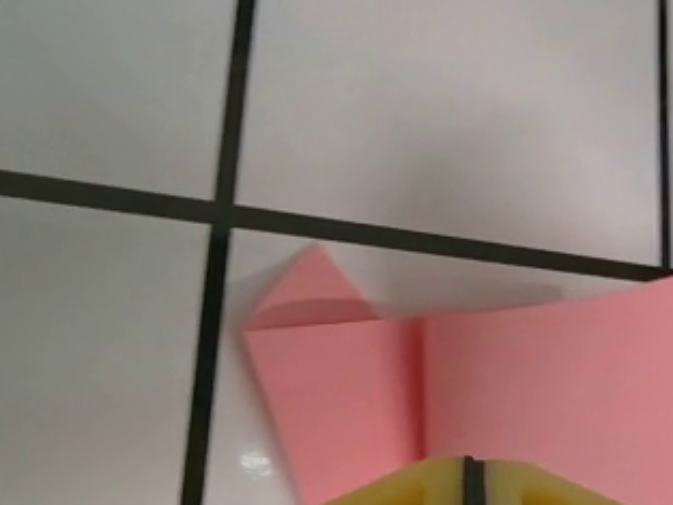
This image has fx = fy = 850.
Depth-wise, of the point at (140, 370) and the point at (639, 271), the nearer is the point at (140, 370).
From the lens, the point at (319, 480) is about 14.9 centimeters away.
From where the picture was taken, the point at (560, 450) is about 16.2 centimeters away.
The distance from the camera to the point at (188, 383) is 14.3 centimeters.
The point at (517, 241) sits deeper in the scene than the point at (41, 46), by 2.9 centimeters.
